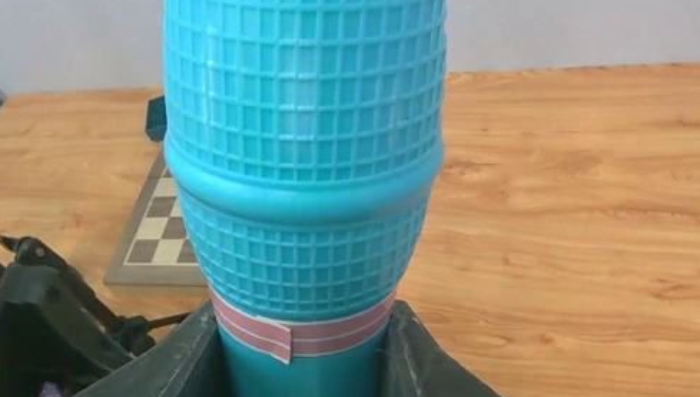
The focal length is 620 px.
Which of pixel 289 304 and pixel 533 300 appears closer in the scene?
pixel 289 304

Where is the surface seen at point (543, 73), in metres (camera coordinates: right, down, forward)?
(0.213, -0.137, 0.701)

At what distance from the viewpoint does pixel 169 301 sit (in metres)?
0.620

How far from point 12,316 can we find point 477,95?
57.5 cm

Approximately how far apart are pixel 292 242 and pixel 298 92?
0.072 feet

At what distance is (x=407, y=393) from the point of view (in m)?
0.087

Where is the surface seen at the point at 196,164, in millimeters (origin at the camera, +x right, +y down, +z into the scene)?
(-21, -5, 85)

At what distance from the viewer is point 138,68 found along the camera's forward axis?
860 millimetres

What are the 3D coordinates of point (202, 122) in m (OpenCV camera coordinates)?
(-0.020, -0.010, 0.081)

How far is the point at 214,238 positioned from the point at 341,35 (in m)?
0.036

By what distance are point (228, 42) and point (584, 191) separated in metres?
0.563

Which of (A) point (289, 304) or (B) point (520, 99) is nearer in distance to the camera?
(A) point (289, 304)

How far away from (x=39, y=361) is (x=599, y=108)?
583mm

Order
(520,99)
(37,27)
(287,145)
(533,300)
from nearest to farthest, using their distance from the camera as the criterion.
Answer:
(287,145) < (533,300) < (520,99) < (37,27)

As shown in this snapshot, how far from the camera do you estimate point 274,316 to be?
97mm

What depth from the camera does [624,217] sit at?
0.558 m

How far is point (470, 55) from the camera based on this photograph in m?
0.719

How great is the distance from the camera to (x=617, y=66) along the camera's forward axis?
2.237 feet

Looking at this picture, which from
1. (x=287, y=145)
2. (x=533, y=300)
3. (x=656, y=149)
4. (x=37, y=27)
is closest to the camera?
(x=287, y=145)

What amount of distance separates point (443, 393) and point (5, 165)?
0.924 metres

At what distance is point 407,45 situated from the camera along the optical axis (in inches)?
3.11

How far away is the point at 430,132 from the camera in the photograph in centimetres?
8.9
